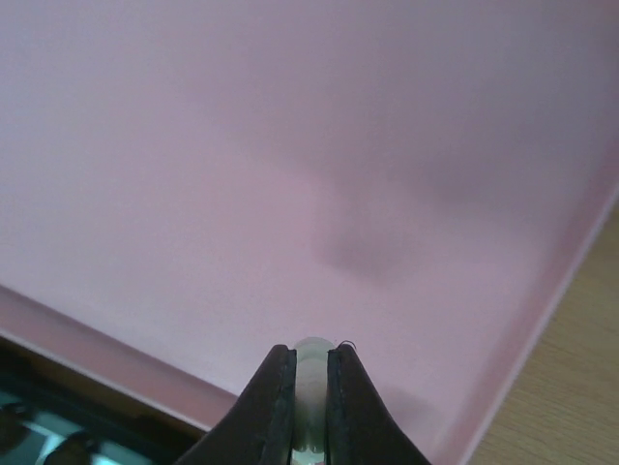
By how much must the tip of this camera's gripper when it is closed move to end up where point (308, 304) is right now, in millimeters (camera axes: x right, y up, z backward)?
(-2, 3, -64)

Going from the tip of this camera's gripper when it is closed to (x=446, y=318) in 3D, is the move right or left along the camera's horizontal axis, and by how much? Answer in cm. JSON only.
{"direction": "right", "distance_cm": 5.6}

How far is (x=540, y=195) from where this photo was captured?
151mm

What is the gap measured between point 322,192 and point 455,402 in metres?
0.106

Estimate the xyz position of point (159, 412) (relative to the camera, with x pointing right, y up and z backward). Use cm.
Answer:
(-6.7, -8.0, -16.8)

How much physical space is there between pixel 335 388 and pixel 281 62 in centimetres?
12.5

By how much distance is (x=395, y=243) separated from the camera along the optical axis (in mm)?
156

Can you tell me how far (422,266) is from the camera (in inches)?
6.16

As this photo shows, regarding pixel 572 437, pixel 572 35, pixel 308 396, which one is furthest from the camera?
pixel 572 437

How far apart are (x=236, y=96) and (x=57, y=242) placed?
0.098 metres

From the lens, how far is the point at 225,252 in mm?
158

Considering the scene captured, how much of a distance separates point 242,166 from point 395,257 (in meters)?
0.073

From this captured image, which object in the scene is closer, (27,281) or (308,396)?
(308,396)

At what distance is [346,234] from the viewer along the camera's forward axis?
0.512ft

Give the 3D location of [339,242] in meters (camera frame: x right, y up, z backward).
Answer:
(0.012, -0.004, -0.156)

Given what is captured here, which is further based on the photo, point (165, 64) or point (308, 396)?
point (165, 64)

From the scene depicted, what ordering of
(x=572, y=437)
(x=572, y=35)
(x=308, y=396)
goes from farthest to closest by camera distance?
(x=572, y=437) > (x=572, y=35) > (x=308, y=396)

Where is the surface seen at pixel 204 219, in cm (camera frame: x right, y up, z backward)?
(-4.4, 0.5, -15.7)

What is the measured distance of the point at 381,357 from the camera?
16.1cm

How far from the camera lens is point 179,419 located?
16.7 centimetres

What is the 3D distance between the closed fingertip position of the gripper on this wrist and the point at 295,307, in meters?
0.065

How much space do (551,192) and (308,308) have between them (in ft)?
0.359

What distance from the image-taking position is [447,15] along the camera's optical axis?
0.144 meters

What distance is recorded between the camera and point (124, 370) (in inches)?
6.23

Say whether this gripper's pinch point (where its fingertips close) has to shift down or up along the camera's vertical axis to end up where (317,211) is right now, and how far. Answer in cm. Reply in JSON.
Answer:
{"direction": "up", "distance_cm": 4.2}

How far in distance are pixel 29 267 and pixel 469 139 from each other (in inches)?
7.54
